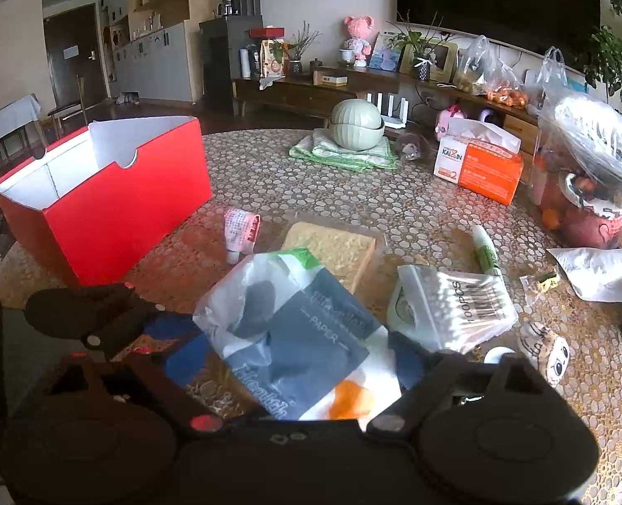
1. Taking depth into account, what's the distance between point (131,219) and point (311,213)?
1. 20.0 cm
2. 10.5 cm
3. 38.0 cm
1.
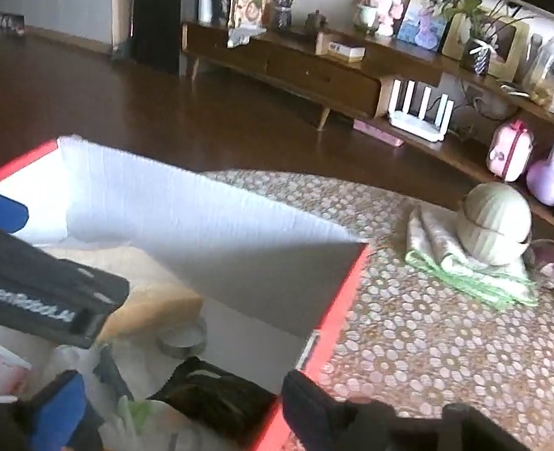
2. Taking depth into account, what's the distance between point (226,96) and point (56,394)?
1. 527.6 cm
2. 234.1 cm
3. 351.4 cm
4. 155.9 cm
2.
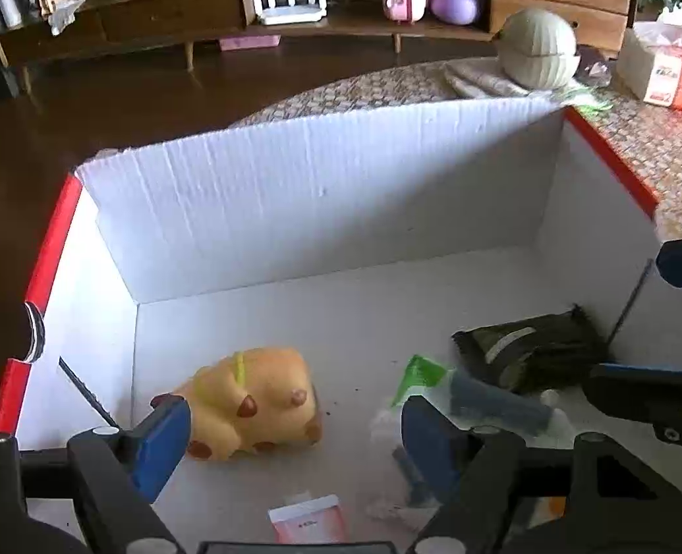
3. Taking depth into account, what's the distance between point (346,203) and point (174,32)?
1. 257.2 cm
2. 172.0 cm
2.
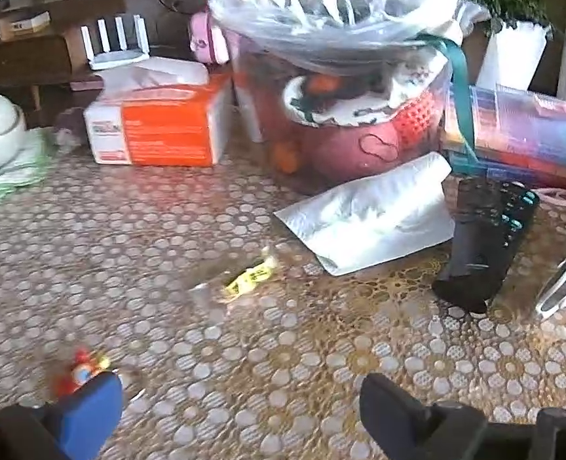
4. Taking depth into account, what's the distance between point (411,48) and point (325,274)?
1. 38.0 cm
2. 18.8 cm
2.
